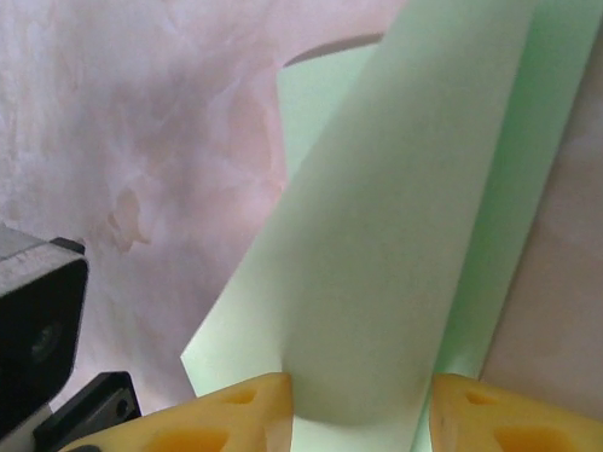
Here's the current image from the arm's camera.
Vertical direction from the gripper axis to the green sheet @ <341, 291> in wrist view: up
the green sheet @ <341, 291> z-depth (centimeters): 8.7
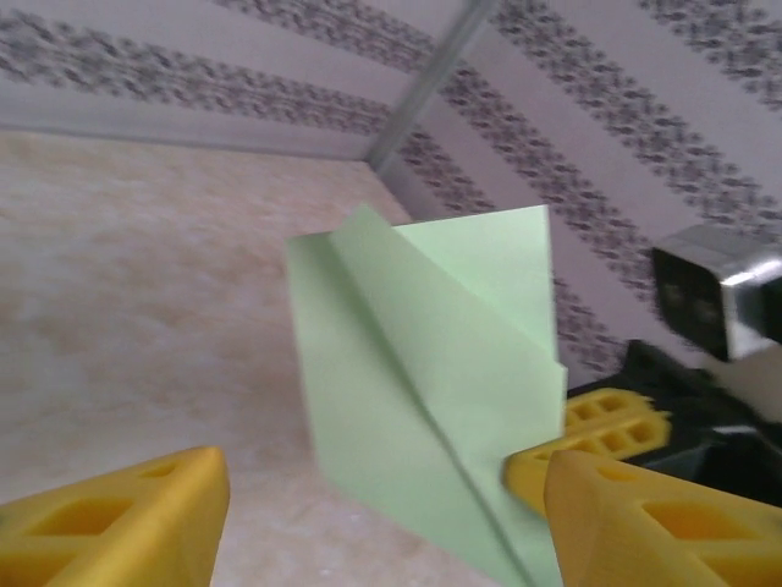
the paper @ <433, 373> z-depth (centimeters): 17.2
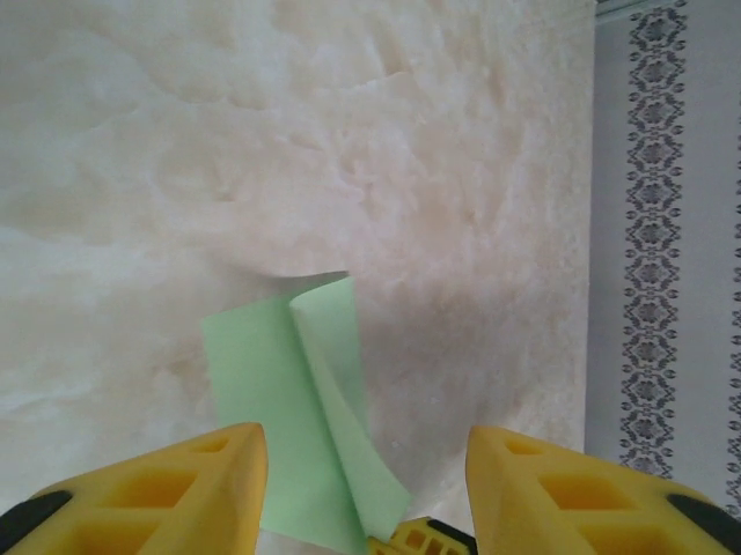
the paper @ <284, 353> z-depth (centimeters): 23.2
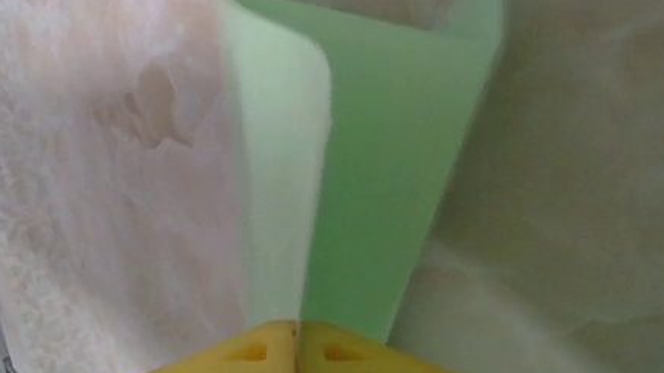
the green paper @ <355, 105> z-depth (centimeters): 11.6
